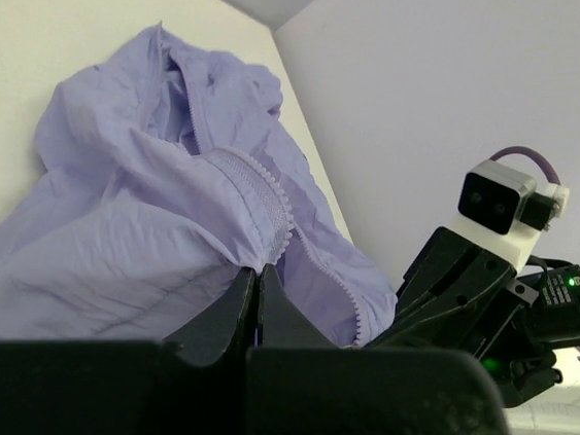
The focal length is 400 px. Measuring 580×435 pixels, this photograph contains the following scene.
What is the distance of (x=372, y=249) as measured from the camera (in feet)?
2.740

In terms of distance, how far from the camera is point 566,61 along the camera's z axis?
2.140 ft

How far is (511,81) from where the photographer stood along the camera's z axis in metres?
0.692

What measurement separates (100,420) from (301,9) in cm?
95.6

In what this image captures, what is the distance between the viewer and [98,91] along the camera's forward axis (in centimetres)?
34.1

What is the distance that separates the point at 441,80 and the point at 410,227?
27.8 cm

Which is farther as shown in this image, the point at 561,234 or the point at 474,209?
the point at 561,234

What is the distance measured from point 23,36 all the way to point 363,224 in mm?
647

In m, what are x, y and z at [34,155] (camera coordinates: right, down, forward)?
(-0.217, -0.053, 0.333)

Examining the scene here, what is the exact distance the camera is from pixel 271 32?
90.0 cm

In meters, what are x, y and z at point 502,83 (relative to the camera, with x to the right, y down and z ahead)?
(0.362, -0.228, 0.699)

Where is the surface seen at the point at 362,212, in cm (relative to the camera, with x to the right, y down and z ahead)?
(14.8, -1.0, 83.9)

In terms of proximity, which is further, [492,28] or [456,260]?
[492,28]

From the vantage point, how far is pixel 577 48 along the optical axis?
64.5cm

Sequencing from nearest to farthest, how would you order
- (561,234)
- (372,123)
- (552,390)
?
(552,390)
(561,234)
(372,123)

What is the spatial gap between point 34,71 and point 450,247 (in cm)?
39.1

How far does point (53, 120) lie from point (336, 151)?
60.7 centimetres

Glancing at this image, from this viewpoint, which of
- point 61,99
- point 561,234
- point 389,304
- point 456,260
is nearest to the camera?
point 389,304

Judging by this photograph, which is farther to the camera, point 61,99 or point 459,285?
point 61,99

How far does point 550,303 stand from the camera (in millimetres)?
318

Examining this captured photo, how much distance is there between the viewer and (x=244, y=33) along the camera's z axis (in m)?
0.773

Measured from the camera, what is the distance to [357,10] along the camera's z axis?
0.810m

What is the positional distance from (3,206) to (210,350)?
0.307m
